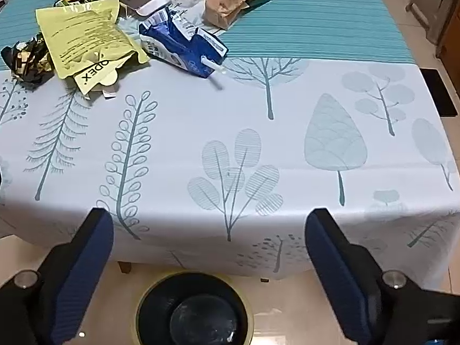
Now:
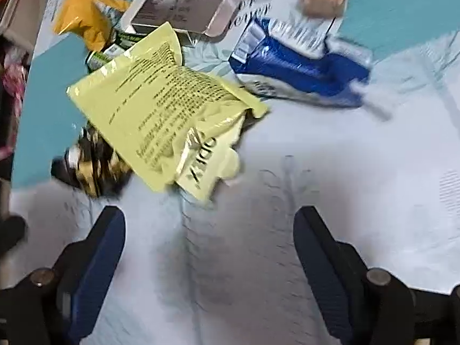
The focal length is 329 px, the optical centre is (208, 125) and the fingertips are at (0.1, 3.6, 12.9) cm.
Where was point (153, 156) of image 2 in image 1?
[68, 59]
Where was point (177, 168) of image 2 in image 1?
[78, 69]
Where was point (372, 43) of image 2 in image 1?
[233, 46]
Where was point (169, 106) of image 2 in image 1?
[91, 37]
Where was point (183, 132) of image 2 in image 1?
[91, 51]
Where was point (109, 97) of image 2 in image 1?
[59, 22]
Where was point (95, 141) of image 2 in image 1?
[39, 43]
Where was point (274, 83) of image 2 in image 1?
[157, 45]
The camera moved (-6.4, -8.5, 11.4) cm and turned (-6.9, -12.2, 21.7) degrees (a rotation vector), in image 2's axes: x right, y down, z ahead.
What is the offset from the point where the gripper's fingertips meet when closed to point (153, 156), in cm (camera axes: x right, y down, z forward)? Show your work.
Match in image 1: (68, 59)
Lens distortion: significant, but it mostly cancels in the depth
Corrected for the turn = (68, 59) rotated by (6.9, 12.2, -21.7) degrees = (121, 65)
Disparity in y = 65 − 156 = -91 px
Pixels from centre = 65 − 125 = -60 px
Depth = (focal length × move down − pixels from centre × move ahead) / disparity = (329 × (-8.5) − (-60) × 11.4) / (-91) = (-2796.5 − (-684)) / (-91) = -2112.5 / (-91) = 23.2 cm
Right of the camera = (x − centre x) × depth / focal length = (153 − 208) × 23.2 / 329 = -3.9 cm
Down from the camera = (y − centre y) × depth / focal length = (156 − 125) × 23.2 / 329 = 2.2 cm
Offset = (right, down, depth) − fingertips = (-3.9, 2.2, 23.2) − (0.1, 3.6, 12.9) = (-4.0, -1.4, 10.3) cm
Between the fingers? no
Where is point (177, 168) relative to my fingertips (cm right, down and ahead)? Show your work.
Match in image 1: (78, 69)
Lens distortion: significant, but it mostly cancels in the depth
Corrected for the turn = (78, 69) rotated by (6.9, 12.2, -21.7) degrees = (133, 71)
Disparity in y = 71 − 168 = -97 px
Pixels from centre = 71 − 125 = -54 px
Depth = (focal length × move down − pixels from centre × move ahead) / disparity = (329 × (-8.5) − (-54) × 11.4) / (-97) = (-2796.5 − (-615.6)) / (-97) = -2180.9 / (-97) = 22.5 cm
Right of the camera = (x − centre x) × depth / focal length = (177 − 208) × 22.5 / 329 = -2.1 cm
Down from the camera = (y − centre y) × depth / focal length = (168 − 125) × 22.5 / 329 = 2.9 cm
Offset = (right, down, depth) − fingertips = (-2.1, 2.9, 22.5) − (0.1, 3.6, 12.9) = (-2.2, -0.7, 9.6) cm
Between the fingers? no
